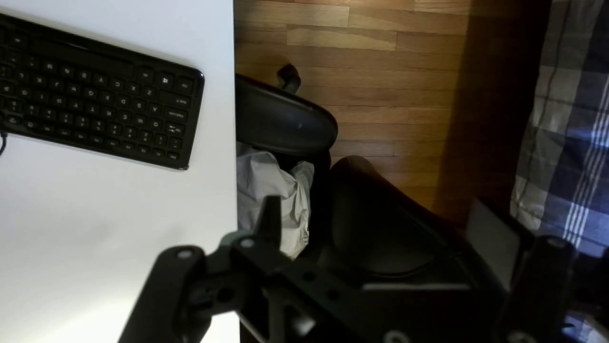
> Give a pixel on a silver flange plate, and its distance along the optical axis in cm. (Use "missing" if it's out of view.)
missing
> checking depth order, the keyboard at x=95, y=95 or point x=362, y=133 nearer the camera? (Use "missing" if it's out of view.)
keyboard at x=95, y=95
